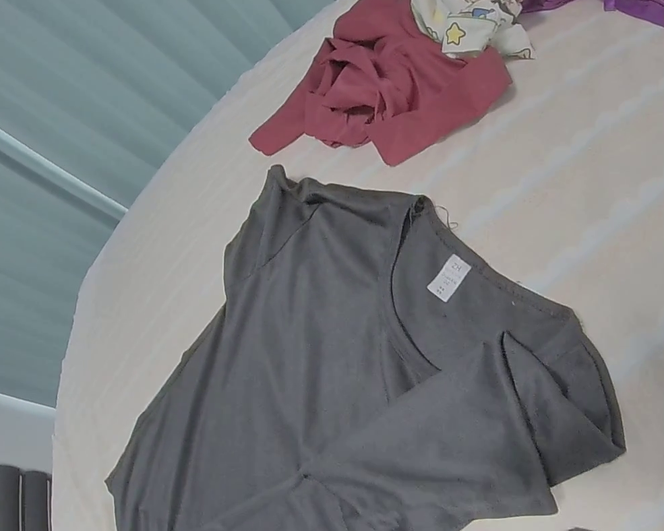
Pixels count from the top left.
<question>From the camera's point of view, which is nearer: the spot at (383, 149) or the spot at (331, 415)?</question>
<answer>The spot at (331, 415)</answer>
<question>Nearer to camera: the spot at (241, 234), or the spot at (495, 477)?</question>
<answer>The spot at (495, 477)</answer>
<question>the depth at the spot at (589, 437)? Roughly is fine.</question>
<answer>129 millimetres</answer>
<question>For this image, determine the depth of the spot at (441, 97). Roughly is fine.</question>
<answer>309 millimetres</answer>
